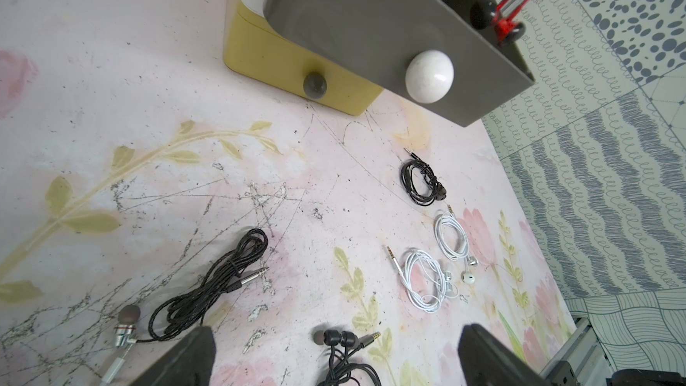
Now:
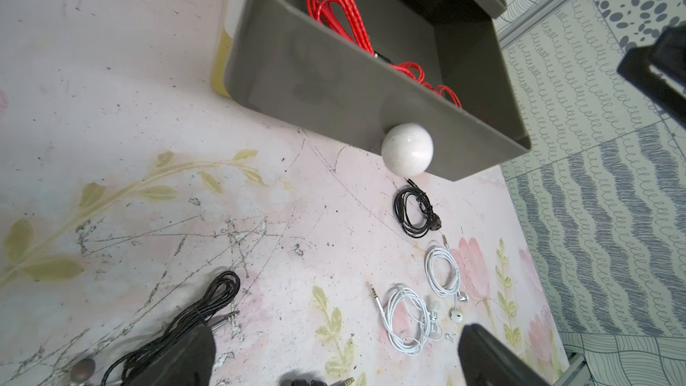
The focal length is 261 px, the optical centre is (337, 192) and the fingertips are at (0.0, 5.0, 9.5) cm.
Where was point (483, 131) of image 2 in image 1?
[496, 57]
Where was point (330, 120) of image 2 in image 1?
[361, 46]
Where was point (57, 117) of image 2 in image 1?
[85, 85]
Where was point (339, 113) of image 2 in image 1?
[370, 36]
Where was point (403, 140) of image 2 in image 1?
[428, 61]
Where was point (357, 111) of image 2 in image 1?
[386, 35]
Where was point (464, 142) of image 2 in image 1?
[479, 68]
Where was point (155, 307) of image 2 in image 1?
[190, 261]
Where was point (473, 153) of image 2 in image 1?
[487, 81]
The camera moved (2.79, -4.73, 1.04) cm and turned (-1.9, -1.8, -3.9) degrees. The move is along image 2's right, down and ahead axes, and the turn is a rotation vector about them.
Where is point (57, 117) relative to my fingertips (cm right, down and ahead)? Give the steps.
In image 1: (85, 85)
Lens distortion: small
Without the rotation = (85, 85) rotated by (1.9, 1.8, 3.9) degrees = (105, 62)
Disparity in y = 62 - 117 = -55 px
Pixels from centre = 62 - 192 = -130 px
Depth = (focal length × move down - pixels from centre × move ahead) / disparity = (261 × (-4.73) - (-130) × 1.04) / (-55) = (-1234.53 - (-135.2)) / (-55) = -1099.33 / (-55) = 20.0 cm
Right of the camera ≈ -21.5 cm
Down from the camera ≈ -5.4 cm
From the fingertips = (right, down, depth) - fingertips = (-21.5, -5.4, 20.0) - (0.0, 5.0, 9.5) = (-21.5, -10.4, 10.5) cm
Between the fingers? no
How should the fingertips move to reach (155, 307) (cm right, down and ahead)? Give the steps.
In image 1: (190, 261)
Lens distortion: small
Without the rotation = (190, 261) rotated by (1.9, 1.8, 3.9) degrees = (198, 241)
Disparity in y = 241 - 307 = -66 px
Pixels from centre = 241 - 192 = 49 px
Depth = (focal length × move down - pixels from centre × move ahead) / disparity = (261 × (-4.73) - 49 × 1.04) / (-66) = (-1234.53 - 50.96) / (-66) = -1285.49 / (-66) = 19.5 cm
Right of the camera ≈ -13.6 cm
Down from the camera ≈ 8.0 cm
From the fingertips = (right, down, depth) - fingertips = (-13.6, 8.0, 19.5) - (0.0, 5.0, 9.5) = (-13.6, 3.0, 10.0) cm
Between the fingers? no
